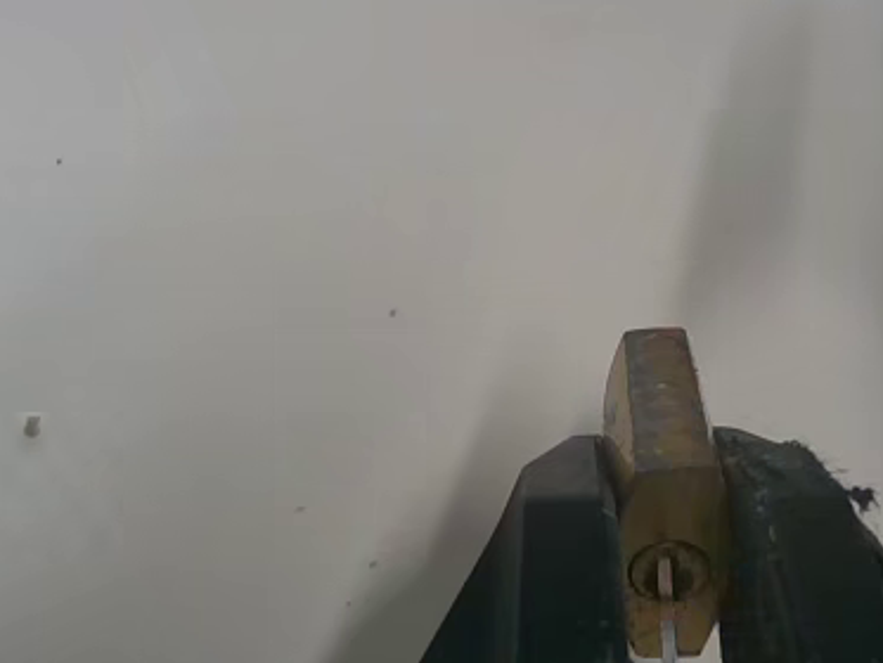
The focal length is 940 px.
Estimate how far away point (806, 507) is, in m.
0.078
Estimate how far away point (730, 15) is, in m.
0.245
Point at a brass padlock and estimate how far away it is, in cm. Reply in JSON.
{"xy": [666, 481], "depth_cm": 8.5}
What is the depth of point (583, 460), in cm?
8.9
